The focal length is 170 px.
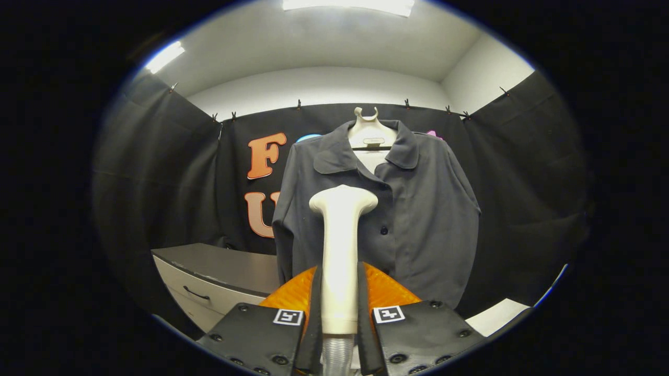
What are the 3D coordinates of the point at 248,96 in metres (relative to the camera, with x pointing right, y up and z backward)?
(-1.030, 1.276, -1.427)

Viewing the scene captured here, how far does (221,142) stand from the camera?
106.3 cm

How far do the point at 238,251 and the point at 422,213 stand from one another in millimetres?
684

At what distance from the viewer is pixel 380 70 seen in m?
1.562

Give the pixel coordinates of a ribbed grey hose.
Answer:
(334, 355)

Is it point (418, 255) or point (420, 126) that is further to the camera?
point (420, 126)

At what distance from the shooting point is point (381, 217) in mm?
327

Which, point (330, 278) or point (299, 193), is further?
point (299, 193)

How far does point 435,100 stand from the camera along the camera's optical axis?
55.64 inches

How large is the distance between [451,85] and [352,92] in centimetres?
139.8

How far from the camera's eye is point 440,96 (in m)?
1.441

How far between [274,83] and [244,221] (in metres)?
1.742

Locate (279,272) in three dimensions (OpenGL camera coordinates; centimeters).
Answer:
(-12.7, -19.3, -31.8)

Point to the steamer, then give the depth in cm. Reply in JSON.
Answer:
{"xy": [341, 250], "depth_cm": 13.4}

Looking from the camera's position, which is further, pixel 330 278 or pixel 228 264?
pixel 228 264

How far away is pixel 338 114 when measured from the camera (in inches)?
45.03

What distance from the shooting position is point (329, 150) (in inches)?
14.65

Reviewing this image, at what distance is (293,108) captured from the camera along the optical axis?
3.855ft

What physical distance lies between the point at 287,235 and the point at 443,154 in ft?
1.367
